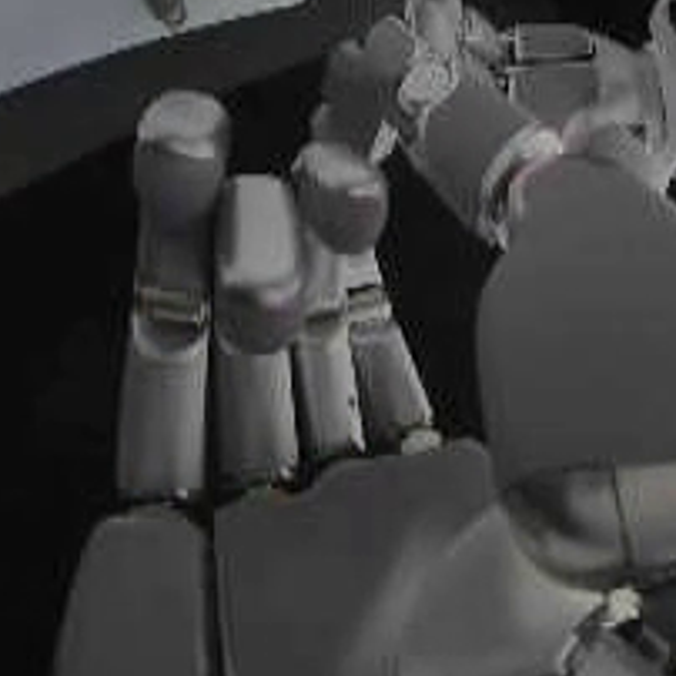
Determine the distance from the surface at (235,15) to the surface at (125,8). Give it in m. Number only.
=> 0.105
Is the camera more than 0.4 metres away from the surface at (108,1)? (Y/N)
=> N
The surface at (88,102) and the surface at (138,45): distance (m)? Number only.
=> 0.047
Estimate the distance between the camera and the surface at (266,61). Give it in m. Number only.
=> 0.411
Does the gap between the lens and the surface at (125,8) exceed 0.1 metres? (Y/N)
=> Y
